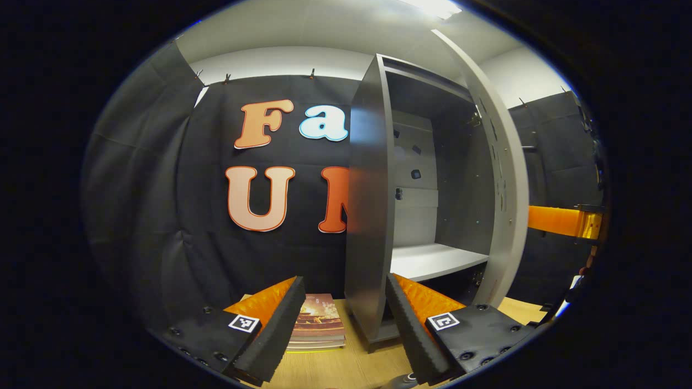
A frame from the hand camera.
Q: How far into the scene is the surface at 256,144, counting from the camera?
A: 70.4 cm
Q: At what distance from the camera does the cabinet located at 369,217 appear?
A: 39.2 cm
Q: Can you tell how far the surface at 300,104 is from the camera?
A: 78.7 cm
